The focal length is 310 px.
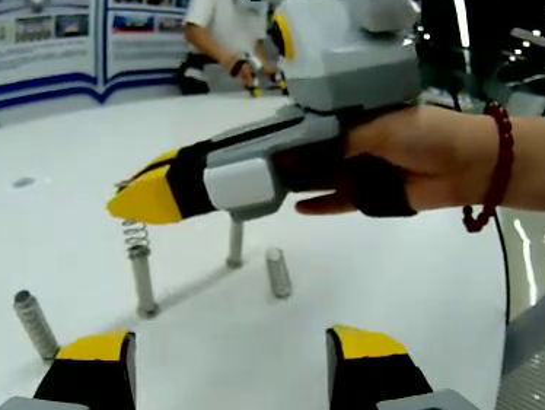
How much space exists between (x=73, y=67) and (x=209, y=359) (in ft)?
7.396

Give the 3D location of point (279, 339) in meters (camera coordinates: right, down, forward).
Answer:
(0.007, 0.094, 0.203)

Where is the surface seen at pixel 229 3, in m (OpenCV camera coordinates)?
(-0.176, -0.969, 1.254)

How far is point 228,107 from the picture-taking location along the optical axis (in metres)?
1.033

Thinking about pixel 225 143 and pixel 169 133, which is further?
pixel 169 133

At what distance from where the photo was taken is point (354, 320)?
0.225 meters

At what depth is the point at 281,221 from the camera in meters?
0.354

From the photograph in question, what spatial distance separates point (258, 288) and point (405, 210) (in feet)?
0.440

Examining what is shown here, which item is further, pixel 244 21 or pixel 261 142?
pixel 244 21

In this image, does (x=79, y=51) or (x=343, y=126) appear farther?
(x=79, y=51)

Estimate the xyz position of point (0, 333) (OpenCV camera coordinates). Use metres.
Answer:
(-0.193, 0.101, 0.146)

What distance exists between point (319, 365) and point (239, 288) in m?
0.095

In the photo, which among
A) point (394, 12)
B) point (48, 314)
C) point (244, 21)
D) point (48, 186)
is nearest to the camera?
point (394, 12)

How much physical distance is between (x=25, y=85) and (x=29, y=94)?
2.85 inches

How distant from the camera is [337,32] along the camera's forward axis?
0.125 meters

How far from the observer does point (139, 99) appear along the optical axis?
7.322ft

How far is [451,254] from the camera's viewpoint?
316mm

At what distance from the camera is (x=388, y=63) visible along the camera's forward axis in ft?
0.416

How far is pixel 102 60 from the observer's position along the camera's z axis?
5.991 feet

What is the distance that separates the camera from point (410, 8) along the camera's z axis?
0.116 meters

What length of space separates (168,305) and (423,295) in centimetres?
22.1

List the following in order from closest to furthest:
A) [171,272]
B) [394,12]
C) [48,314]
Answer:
1. [394,12]
2. [48,314]
3. [171,272]

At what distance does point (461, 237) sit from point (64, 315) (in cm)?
44.0
